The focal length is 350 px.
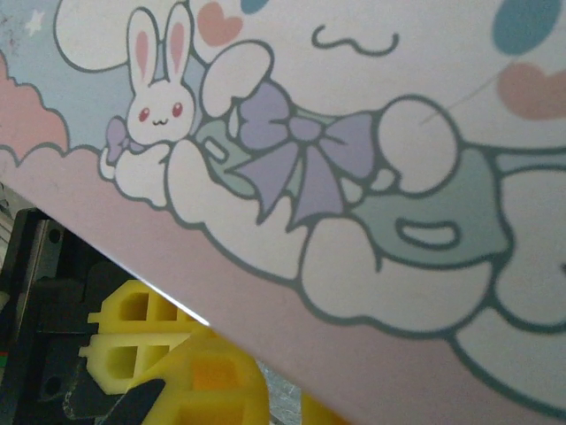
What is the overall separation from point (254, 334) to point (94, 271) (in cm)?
9.2

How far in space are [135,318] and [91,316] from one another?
15 millimetres

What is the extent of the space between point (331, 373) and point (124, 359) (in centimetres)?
9.5

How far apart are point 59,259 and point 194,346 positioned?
0.098 metres

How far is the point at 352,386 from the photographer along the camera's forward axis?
0.169ft

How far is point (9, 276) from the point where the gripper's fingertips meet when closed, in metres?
0.109

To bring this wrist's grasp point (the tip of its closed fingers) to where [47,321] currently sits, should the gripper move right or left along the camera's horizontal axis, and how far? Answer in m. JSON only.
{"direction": "left", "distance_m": 0.083}

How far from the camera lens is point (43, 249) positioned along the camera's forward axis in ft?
0.439

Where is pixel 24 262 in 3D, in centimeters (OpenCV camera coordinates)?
(-10.0, 2.0, 13.1)

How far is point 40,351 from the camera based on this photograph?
115 mm

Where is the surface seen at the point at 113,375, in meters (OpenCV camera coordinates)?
(-0.058, 0.055, 0.114)

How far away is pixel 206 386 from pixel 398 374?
38mm

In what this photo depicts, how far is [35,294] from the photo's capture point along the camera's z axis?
121mm

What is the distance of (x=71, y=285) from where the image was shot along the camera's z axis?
12.3cm

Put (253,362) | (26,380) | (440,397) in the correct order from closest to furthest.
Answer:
(440,397), (253,362), (26,380)

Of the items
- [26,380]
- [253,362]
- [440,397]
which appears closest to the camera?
[440,397]

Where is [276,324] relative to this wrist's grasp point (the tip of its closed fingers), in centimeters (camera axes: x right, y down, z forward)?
(-0.2, -1.6, -3.6)

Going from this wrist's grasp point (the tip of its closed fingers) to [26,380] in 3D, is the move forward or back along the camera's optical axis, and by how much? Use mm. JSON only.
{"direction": "forward", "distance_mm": 18}

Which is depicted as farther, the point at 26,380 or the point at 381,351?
the point at 26,380

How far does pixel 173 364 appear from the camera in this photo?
68 millimetres

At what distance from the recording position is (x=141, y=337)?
0.119 meters

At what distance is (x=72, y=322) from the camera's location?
11.9cm

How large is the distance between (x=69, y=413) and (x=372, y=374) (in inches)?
4.30

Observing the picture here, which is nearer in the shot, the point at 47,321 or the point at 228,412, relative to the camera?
the point at 228,412

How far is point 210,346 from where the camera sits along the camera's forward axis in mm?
76

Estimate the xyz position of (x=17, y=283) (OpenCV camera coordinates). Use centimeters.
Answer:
(-10.0, 2.7, 12.7)

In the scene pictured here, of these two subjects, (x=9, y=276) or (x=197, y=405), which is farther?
(x=9, y=276)
